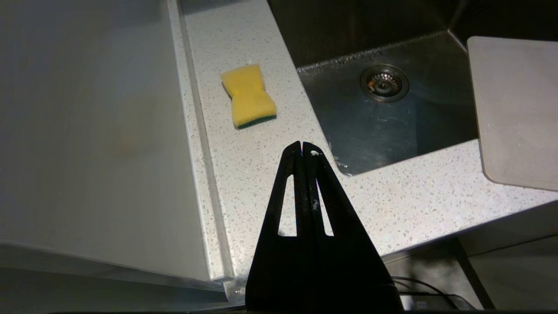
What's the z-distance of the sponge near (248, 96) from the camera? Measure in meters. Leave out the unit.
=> 0.390
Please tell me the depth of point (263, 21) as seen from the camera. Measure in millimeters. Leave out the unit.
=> 491
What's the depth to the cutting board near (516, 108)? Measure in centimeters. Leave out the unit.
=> 36.7
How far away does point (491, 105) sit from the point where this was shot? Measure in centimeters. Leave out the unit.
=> 37.1
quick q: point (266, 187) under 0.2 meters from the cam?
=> No
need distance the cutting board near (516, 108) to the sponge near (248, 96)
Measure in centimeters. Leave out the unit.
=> 35.5
